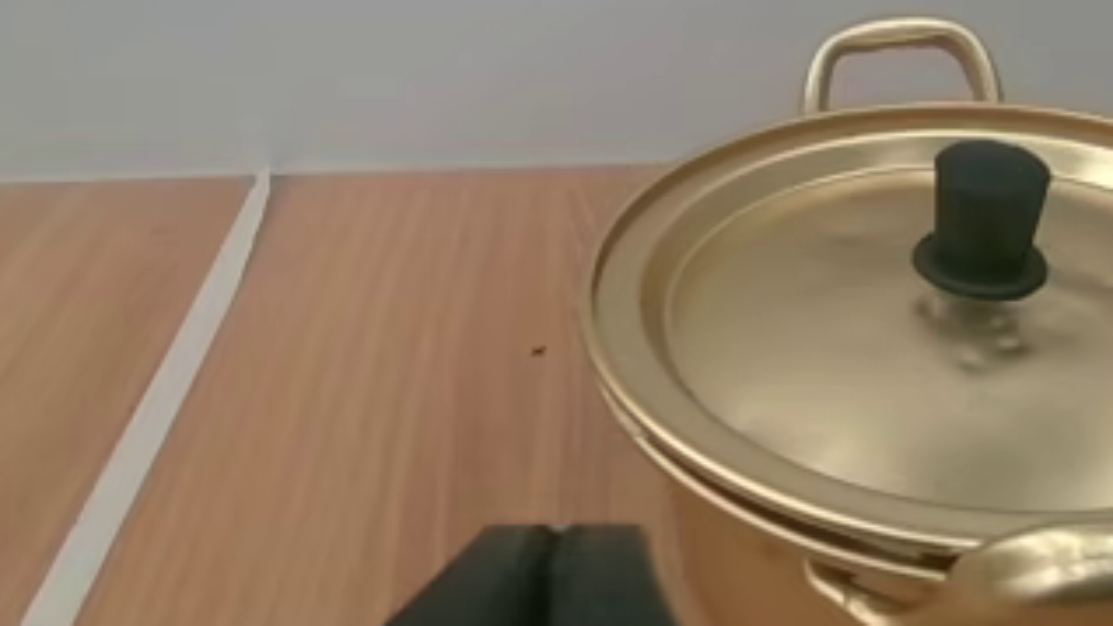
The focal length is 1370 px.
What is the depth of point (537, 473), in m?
0.348
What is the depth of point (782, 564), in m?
0.244
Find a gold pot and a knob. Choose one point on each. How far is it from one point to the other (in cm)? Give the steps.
Gold pot: pixel (1006, 393), depth ≈ 25.2 cm
Knob: pixel (988, 183), depth ≈ 26.9 cm
Offset in the image plane ≈ 4.0 cm
Depth offset = 26.9 − 25.2 = 1.7 cm
Straight-line distance = √(offset in the image plane² + depth offset²) = √(4.0² + 1.7²) = 4.3 cm
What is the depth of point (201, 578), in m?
0.318
